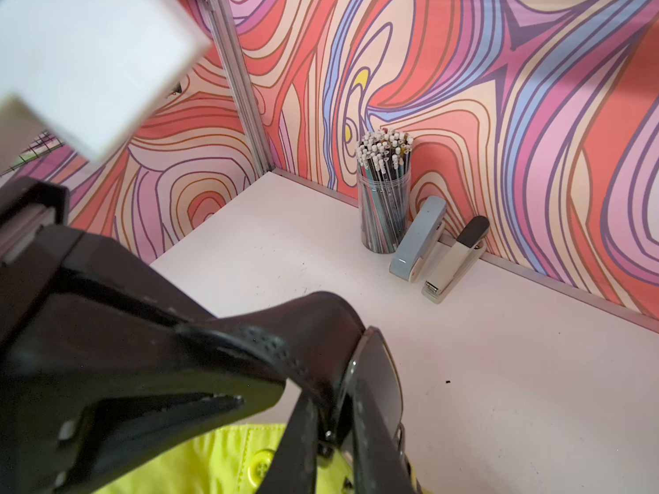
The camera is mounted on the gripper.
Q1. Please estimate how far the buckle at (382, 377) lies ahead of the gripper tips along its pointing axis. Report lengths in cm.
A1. 1.9 cm

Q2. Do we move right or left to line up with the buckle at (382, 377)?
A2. right

